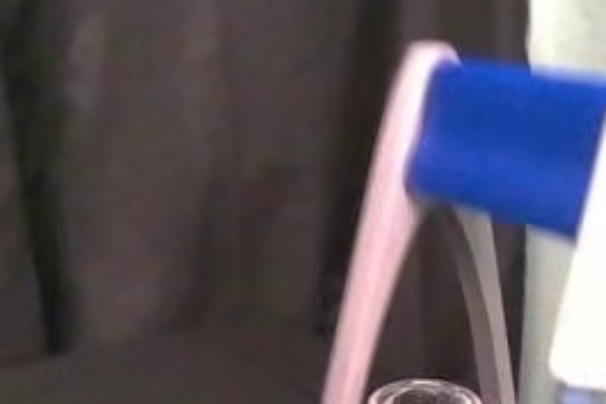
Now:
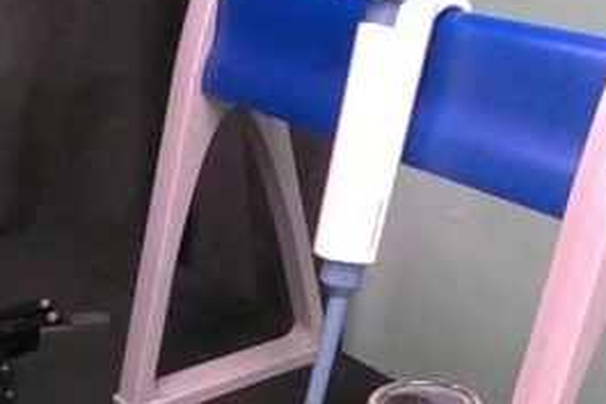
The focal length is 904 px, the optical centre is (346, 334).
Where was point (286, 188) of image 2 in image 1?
[487, 289]
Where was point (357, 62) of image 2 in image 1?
out of view
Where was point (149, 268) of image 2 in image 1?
[339, 373]
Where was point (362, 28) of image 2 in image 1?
out of view
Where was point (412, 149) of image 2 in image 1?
out of view
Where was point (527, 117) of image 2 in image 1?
out of view
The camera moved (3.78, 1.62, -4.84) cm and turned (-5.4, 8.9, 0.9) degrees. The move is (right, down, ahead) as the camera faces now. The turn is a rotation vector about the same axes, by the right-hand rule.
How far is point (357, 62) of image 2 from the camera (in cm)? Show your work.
Match in image 1: out of view, so can't triangulate
Depth: about 37.8 cm
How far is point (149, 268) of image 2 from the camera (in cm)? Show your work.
Match in image 1: (339, 373)
Lens distortion: small
With the camera's turn undone = (339, 373) rotated by (5.4, -8.9, -0.9) degrees = (197, 289)
Disparity in x = 197 - 149 = 48 px
Pixels from centre = 197 - 346 = -149 px
Depth = (focal length * move right - pixels from centre * move ahead) / disparity = (904 * 3.78 - (-149) * (-4.84)) / 48 = (3417.12 - 721.16) / 48 = 2695.96 / 48 = 56.2 cm
